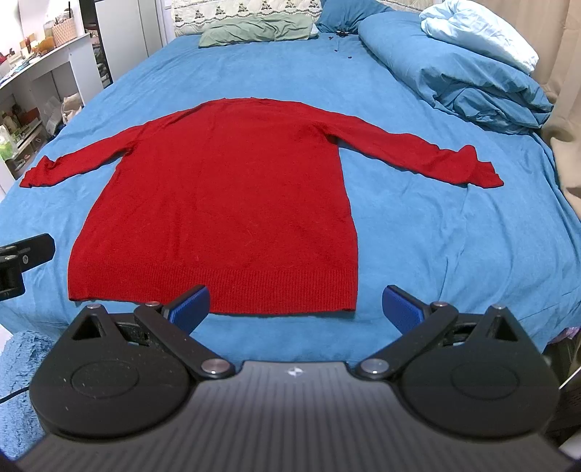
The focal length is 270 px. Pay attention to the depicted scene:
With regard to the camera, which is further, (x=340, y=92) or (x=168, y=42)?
(x=168, y=42)

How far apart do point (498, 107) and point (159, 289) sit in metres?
0.88

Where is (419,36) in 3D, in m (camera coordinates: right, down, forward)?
(0.450, -0.724, 0.711)

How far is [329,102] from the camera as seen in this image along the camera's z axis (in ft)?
2.24

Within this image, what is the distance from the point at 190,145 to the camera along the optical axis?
21.09 inches

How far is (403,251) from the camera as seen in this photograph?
0.35 metres

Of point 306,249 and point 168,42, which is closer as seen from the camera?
point 306,249

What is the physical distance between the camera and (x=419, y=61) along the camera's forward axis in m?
0.63

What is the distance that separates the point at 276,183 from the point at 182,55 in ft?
4.27

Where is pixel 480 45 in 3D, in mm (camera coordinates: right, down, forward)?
(551, -566, 515)

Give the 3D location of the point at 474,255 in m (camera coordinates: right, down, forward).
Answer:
(0.264, 0.028, 0.341)

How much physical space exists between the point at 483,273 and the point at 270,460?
15.58 inches

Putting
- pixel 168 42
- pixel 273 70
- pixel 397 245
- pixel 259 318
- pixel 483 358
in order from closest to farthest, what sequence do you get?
pixel 483 358 → pixel 259 318 → pixel 397 245 → pixel 273 70 → pixel 168 42

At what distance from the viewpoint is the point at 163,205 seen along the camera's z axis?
0.41 meters

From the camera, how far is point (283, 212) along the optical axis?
0.40 metres

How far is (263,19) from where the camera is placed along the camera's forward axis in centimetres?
122.6

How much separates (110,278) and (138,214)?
12.4cm

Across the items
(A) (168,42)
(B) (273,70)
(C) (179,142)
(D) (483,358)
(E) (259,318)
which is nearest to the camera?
(D) (483,358)

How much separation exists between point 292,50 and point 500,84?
0.97 meters

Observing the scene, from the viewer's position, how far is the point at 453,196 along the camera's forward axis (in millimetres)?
425

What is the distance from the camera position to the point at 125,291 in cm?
30.4

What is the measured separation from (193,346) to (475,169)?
0.59m

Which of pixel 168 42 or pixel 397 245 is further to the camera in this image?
pixel 168 42
